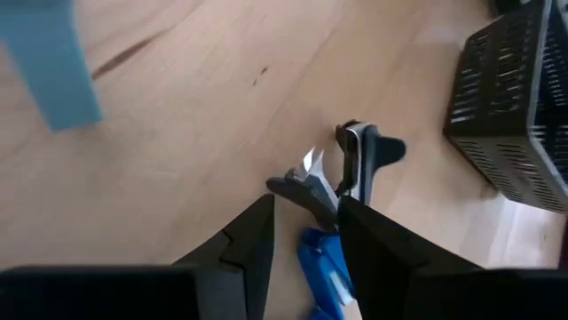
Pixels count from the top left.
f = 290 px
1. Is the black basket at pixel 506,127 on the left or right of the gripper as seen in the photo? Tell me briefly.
To line up with the black basket at pixel 506,127, the gripper must shift right.
